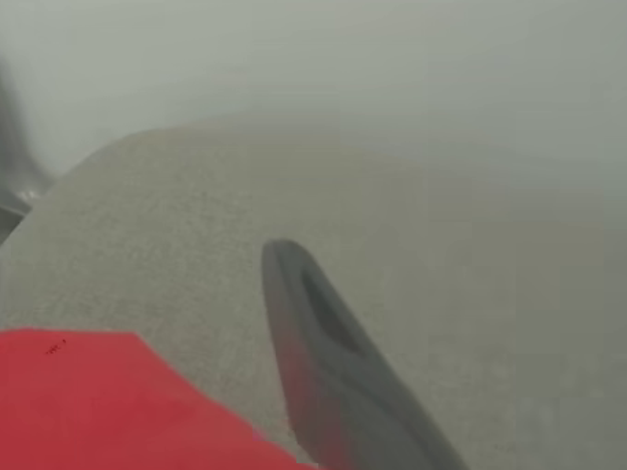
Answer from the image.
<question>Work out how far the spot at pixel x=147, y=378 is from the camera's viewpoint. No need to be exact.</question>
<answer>It's roughly 24 centimeters from the lens.</answer>
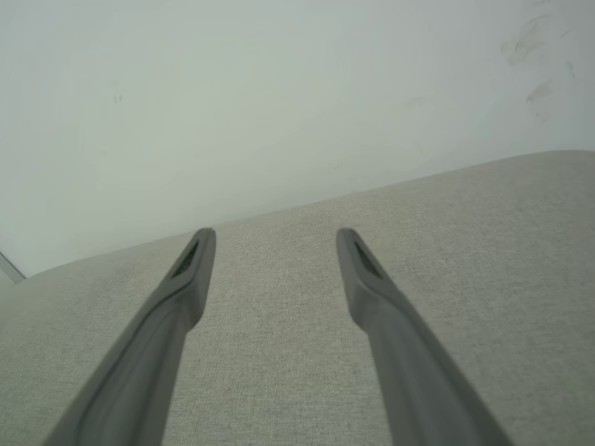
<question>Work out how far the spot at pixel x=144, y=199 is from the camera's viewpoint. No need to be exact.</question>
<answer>It's roughly 70 centimeters from the lens.</answer>
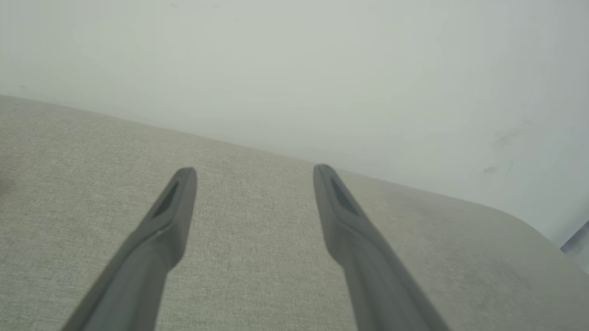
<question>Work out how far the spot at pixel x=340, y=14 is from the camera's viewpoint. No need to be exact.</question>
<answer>It's roughly 57 centimeters from the lens.</answer>
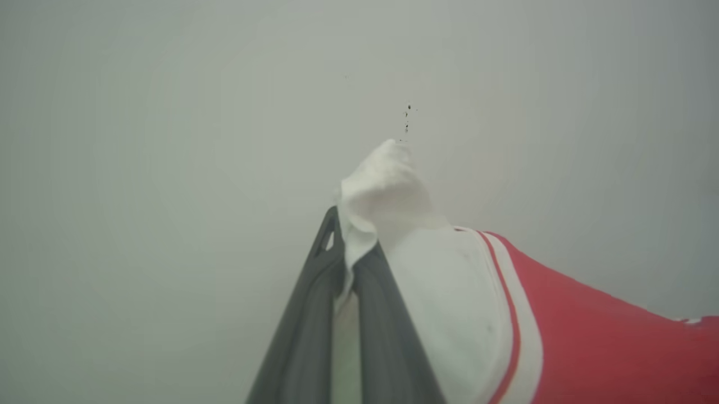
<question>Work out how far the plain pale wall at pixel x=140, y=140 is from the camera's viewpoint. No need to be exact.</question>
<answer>It's roughly 35 centimeters from the lens.</answer>
